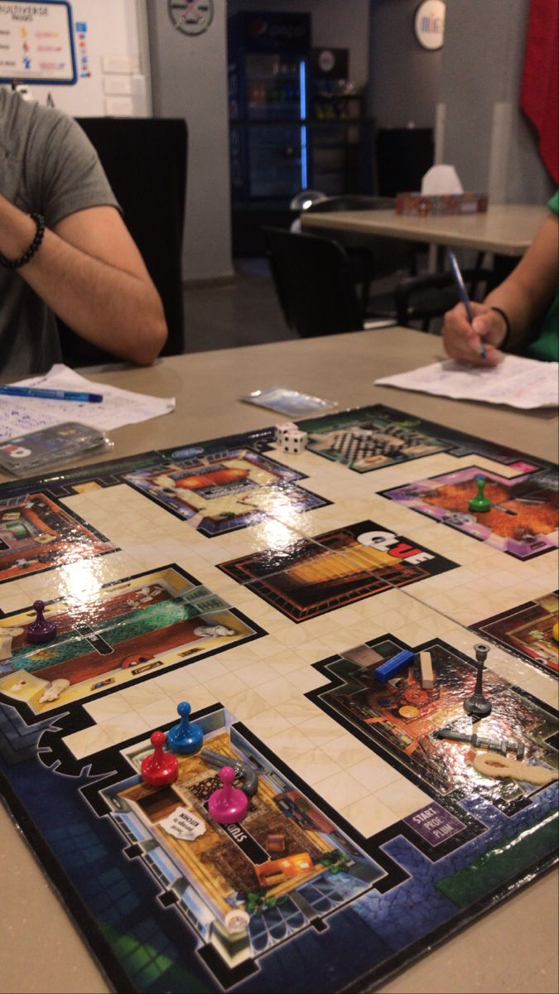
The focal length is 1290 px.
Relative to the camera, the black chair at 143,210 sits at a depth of 220 centimeters.
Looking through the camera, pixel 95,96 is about 218 centimeters away.
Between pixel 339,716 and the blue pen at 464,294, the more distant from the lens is the blue pen at 464,294.
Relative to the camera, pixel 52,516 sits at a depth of 125 centimeters.
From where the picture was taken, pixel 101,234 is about 163 centimeters away.
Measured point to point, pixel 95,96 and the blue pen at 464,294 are 93 centimeters apart.
